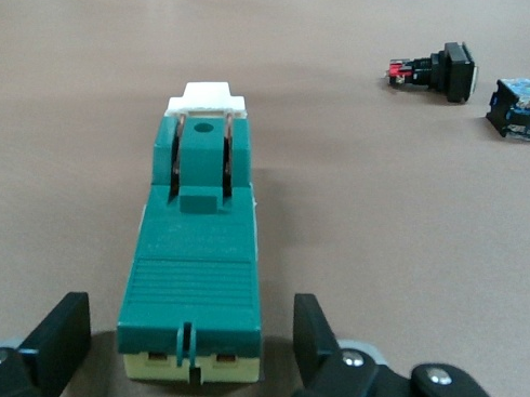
breadth of the switch near (194, 253):
4 cm
